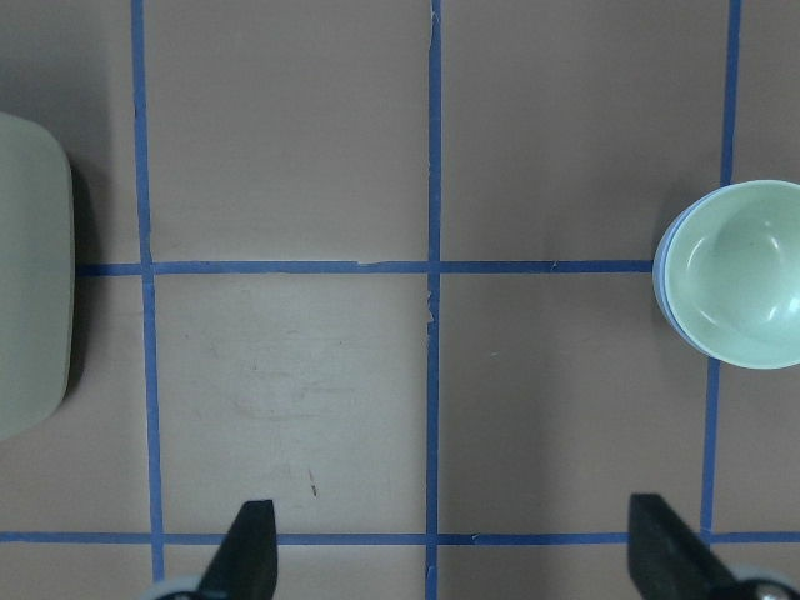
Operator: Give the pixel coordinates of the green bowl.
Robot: 738,275
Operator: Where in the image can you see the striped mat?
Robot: not in this picture
